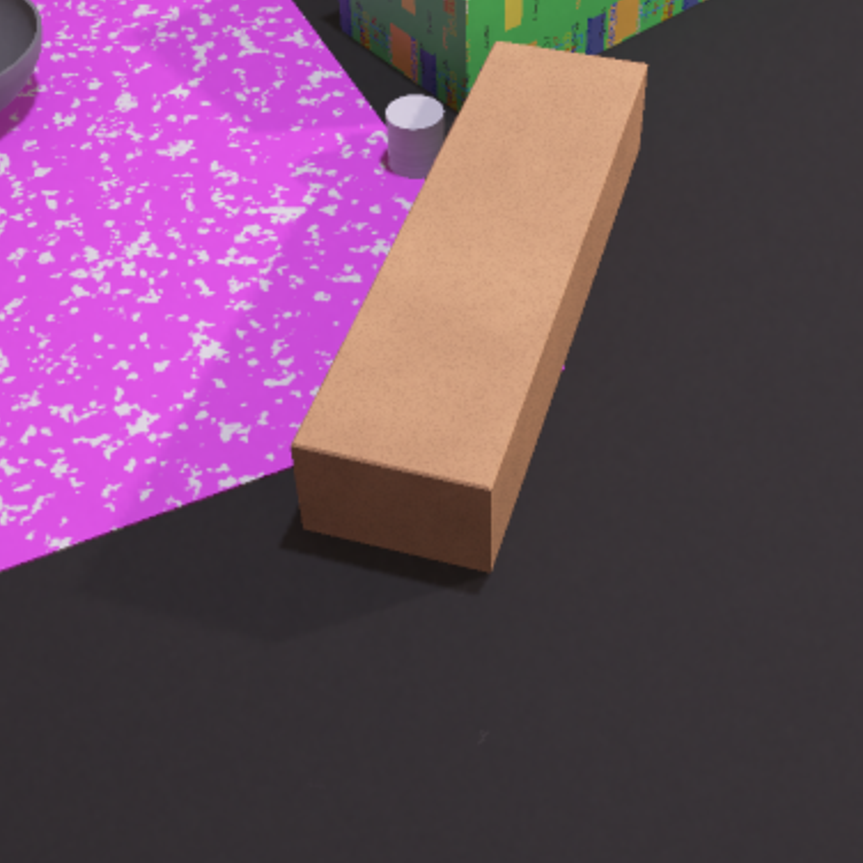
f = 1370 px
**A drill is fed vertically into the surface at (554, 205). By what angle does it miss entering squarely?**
~0°

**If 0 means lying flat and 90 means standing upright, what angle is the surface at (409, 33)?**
~90°

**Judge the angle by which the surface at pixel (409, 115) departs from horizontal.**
~1°

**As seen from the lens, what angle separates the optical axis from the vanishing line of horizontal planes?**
~48°

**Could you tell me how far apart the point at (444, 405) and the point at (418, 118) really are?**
~17 cm

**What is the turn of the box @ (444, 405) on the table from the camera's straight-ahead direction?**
~19°

